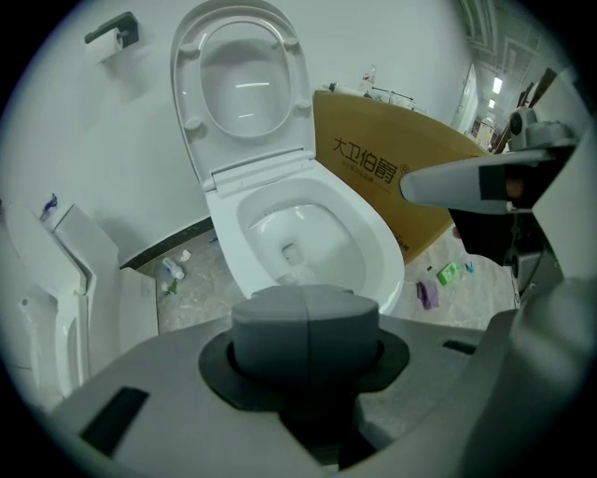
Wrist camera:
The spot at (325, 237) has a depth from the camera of 19 in.
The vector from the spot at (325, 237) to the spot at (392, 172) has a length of 14 in.
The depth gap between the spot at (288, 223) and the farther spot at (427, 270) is 6 in.
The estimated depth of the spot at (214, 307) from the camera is 22 in.
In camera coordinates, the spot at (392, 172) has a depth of 17 in.
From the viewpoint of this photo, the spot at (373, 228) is 11 in away.
